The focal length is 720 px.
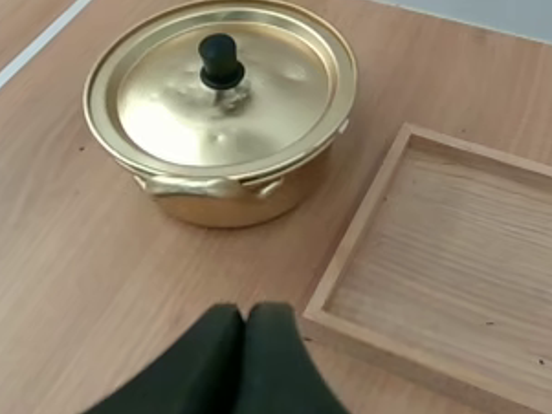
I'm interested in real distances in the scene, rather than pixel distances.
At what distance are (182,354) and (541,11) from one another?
51.4cm

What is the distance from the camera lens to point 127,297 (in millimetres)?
444

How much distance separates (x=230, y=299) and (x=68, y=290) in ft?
0.33

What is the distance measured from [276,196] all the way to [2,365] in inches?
7.16

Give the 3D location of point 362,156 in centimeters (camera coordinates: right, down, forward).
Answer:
(6.0, -3.6, 49.5)

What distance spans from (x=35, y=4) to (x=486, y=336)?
0.48 meters

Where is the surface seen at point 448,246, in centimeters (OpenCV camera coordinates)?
(10.6, 2.4, 43.4)

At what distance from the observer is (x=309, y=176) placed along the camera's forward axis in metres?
0.45

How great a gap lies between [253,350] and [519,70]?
19.23 inches

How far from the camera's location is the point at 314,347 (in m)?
0.41

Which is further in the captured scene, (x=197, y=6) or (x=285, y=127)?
(x=197, y=6)

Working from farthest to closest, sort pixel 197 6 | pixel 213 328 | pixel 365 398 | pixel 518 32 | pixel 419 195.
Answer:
pixel 518 32, pixel 197 6, pixel 419 195, pixel 365 398, pixel 213 328

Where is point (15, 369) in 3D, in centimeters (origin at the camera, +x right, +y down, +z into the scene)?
(-14.6, 9.1, 42.3)

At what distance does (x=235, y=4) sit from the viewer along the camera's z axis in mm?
493

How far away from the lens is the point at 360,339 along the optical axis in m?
0.39

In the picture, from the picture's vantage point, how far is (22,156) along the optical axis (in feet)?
1.71

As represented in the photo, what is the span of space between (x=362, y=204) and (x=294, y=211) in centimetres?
5.2

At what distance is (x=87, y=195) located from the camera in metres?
0.50

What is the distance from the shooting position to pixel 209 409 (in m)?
0.09

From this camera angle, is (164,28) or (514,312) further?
(164,28)

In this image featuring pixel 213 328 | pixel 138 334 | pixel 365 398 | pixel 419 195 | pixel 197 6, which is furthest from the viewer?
pixel 197 6

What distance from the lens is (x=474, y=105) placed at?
20.27 inches

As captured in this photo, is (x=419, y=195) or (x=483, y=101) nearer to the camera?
(x=419, y=195)
